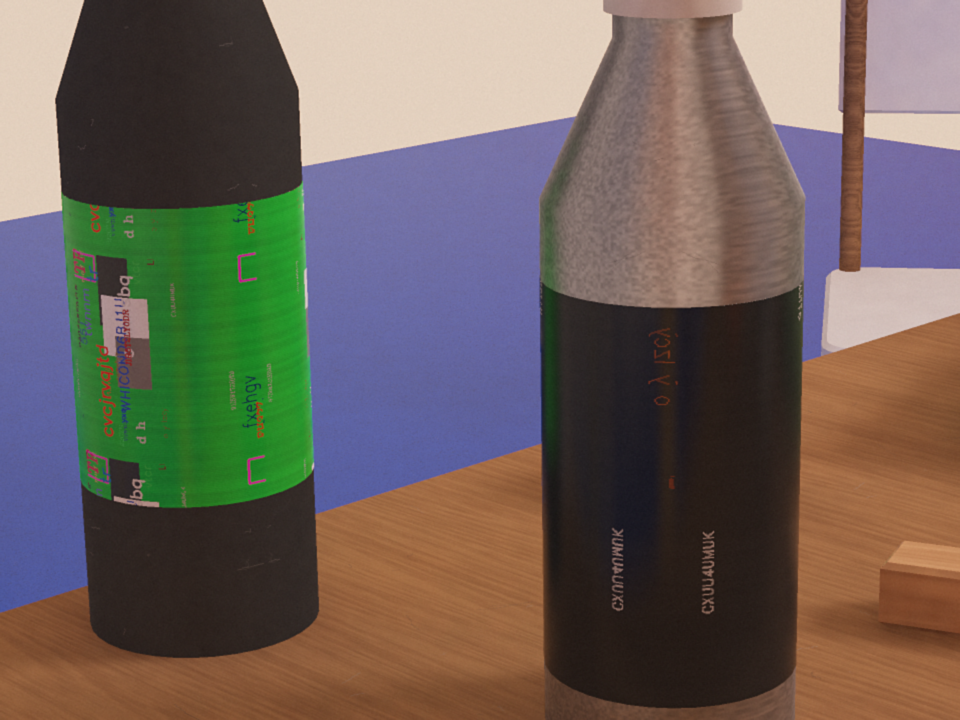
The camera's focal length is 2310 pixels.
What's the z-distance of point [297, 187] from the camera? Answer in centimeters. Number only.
57.3
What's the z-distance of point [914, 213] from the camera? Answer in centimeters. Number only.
554.1
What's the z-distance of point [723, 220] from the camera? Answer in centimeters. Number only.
48.3
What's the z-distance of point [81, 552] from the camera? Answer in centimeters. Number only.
338.1
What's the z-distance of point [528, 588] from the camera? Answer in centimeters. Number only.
62.4
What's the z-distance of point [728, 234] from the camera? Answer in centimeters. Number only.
48.4
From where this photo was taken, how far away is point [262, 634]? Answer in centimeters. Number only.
58.6
